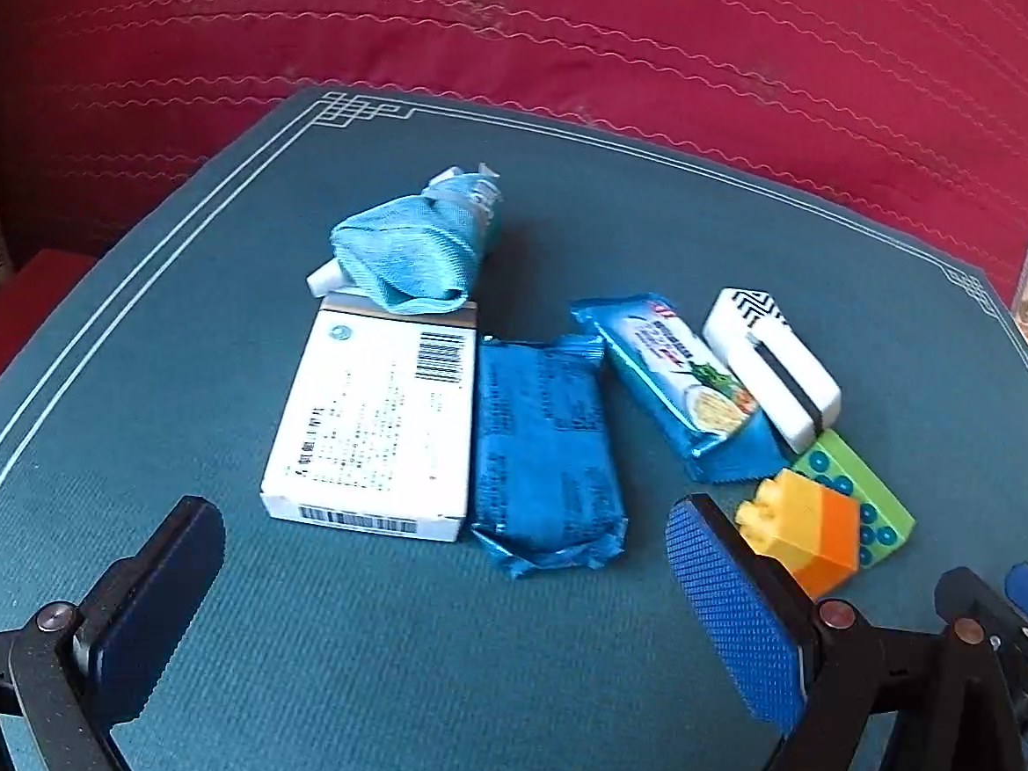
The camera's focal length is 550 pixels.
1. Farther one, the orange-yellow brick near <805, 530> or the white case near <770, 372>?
As for the orange-yellow brick near <805, 530> and the white case near <770, 372>, the farther away is the white case.
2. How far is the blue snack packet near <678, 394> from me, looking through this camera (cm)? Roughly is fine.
Relative to the camera, the blue snack packet near <678, 394> sits at a depth of 20 centimeters.
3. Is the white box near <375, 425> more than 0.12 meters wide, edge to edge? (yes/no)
no
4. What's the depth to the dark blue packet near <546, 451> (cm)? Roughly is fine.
Relative to the camera, the dark blue packet near <546, 451> sits at a depth of 18 centimeters.
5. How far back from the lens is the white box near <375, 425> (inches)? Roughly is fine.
The white box near <375, 425> has a depth from the camera of 7 inches.
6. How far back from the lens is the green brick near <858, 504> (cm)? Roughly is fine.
In this image, the depth of the green brick near <858, 504> is roughly 16 centimeters.
